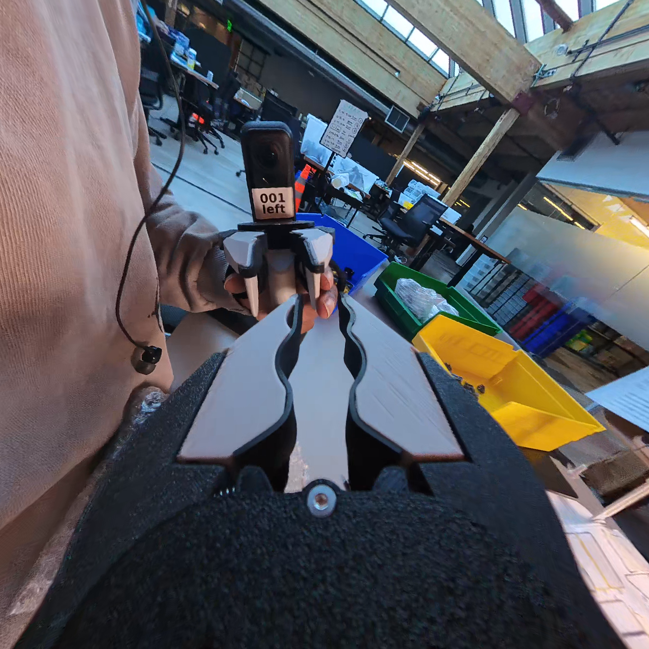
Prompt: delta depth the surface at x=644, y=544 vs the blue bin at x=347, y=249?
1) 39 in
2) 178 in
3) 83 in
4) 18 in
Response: 1)

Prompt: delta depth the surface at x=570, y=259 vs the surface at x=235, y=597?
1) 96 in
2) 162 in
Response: 2)

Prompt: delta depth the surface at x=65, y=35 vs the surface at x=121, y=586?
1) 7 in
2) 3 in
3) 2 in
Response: 2)

